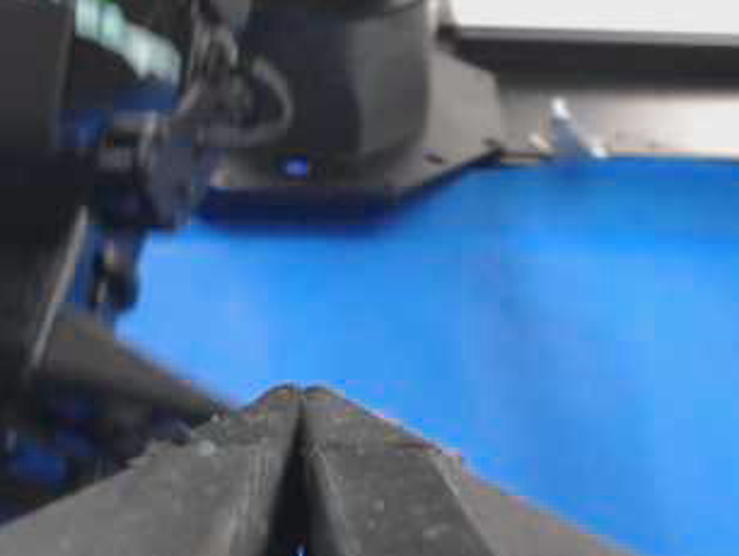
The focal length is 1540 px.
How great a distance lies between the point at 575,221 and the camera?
0.728 metres

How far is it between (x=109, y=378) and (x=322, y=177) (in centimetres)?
39.4

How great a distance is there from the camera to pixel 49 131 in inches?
11.79

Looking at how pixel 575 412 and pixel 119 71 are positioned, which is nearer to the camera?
pixel 119 71

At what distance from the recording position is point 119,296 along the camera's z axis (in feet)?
1.248

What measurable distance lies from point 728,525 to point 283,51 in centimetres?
28.9

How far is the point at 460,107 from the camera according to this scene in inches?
30.59

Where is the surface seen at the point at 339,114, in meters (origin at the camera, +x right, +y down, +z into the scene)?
(-0.014, -0.074, 0.708)

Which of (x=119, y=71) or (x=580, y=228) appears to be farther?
(x=580, y=228)

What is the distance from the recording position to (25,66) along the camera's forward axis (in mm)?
298

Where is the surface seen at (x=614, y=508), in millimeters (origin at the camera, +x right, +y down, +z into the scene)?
(88, 83, 555)

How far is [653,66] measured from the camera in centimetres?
87.0

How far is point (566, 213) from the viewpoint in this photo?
28.83 inches

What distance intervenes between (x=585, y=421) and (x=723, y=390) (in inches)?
2.53

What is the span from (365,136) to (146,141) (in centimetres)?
38.0

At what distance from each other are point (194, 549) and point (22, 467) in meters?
0.261

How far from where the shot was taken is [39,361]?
0.317 metres

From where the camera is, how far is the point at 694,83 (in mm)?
862

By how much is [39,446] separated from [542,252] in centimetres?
40.7

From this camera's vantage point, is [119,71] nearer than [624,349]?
Yes

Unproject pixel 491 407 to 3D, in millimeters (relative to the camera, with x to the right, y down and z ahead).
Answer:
(47, 50, 600)
